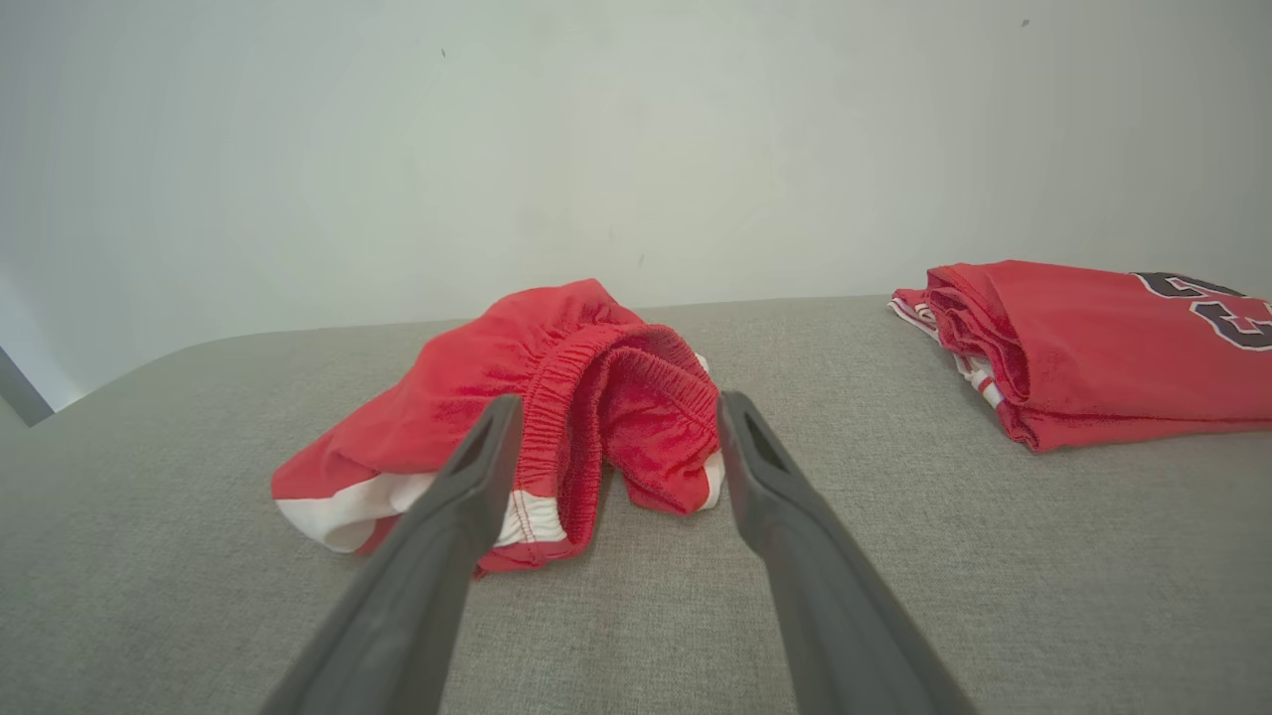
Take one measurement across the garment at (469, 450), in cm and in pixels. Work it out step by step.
Physical size ≈ 19.7 cm
Edges: (286, 516), (704, 367)
Size in pixels = √((704 - 286)² + (516 - 367)²) = 444 px
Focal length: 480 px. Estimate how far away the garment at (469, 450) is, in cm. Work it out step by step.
Distance from the camera = focal length × physical size / size in pixels = 480 × 19.7 / 444 = 21.3 cm
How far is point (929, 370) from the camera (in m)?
0.29
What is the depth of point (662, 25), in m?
0.47
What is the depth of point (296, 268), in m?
0.67
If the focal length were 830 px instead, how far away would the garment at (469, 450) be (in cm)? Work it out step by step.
Distance from the camera = focal length × physical size / size in pixels = 830 × 19.7 / 444 = 36.8 cm
